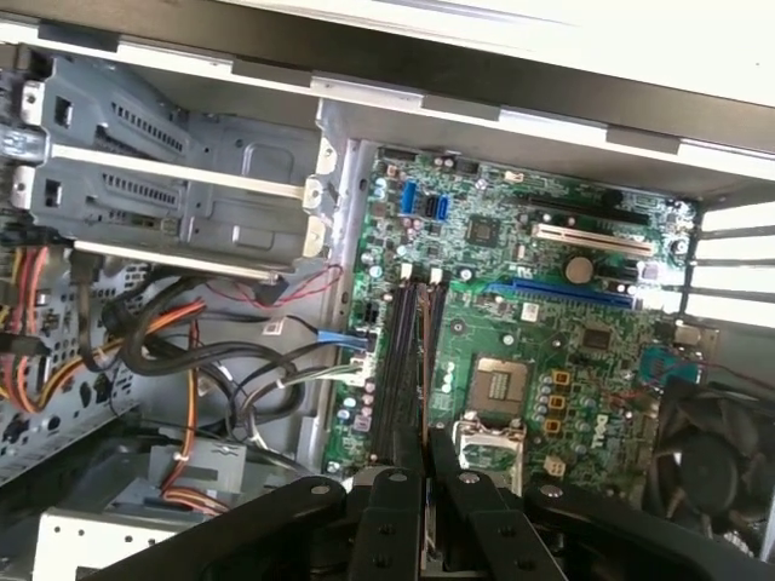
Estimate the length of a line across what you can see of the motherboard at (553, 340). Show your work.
True span ≈ 23.5 cm
Endpoints: (353, 308), (671, 359)
Apparent span = √((671 - 353)² + (359 - 308)²) = 322 px
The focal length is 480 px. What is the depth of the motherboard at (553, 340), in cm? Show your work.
Distance from the camera = focal length · true span / apparent span = 480 · 23.5 / 322 = 35.0 cm
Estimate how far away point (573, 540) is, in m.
0.099
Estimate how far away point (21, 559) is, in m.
0.215
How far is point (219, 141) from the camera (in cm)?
34.9
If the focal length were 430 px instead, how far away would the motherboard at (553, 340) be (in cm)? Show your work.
Distance from the camera = focal length · true span / apparent span = 430 · 23.5 / 322 = 31.4 cm
